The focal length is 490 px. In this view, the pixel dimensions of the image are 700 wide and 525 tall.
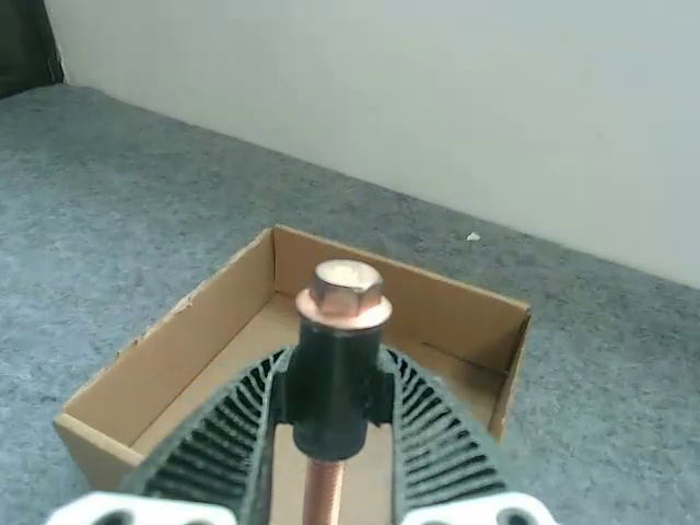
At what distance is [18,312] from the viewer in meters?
0.297

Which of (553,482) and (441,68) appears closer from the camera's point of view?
(553,482)

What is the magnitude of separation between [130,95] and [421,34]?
36.9 cm

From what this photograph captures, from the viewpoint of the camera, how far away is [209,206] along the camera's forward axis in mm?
408

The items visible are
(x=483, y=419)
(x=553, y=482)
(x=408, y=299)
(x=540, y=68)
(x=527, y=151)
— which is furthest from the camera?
(x=527, y=151)

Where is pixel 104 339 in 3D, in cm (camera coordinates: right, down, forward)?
(-14.8, 4.4, 28.3)

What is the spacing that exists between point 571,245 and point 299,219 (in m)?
0.214

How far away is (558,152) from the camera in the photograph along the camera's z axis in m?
0.351

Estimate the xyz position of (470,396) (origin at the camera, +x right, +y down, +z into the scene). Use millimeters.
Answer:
(57, 71, 261)

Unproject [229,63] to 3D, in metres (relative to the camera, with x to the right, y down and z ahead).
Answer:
(-0.126, -0.187, 0.465)

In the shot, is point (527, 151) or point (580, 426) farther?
point (527, 151)

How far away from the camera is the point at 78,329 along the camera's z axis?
11.35 inches

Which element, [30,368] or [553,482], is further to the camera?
[30,368]

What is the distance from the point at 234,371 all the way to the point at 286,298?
0.064m

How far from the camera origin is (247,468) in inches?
3.22

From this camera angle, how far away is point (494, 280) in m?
0.344

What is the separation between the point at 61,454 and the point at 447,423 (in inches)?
8.27

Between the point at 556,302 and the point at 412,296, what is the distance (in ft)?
0.383

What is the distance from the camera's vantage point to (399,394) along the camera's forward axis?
0.330 ft

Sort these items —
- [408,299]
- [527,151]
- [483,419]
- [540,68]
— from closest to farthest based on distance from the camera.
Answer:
1. [483,419]
2. [408,299]
3. [540,68]
4. [527,151]

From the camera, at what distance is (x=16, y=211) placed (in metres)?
0.386

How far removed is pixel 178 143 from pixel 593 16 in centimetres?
38.2

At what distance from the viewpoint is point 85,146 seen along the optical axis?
0.484m
